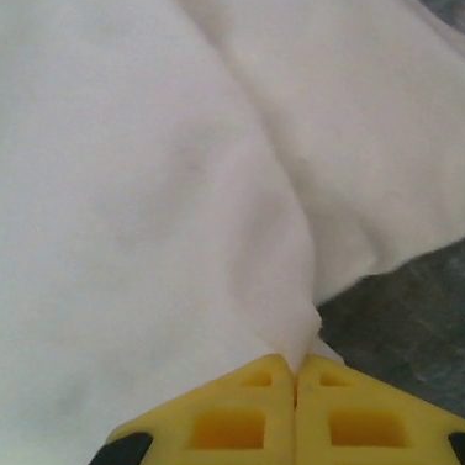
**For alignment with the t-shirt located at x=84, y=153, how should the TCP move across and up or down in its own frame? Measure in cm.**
left: 6.1 and up: 2.4

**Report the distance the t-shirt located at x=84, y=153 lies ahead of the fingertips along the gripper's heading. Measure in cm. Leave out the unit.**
6.0

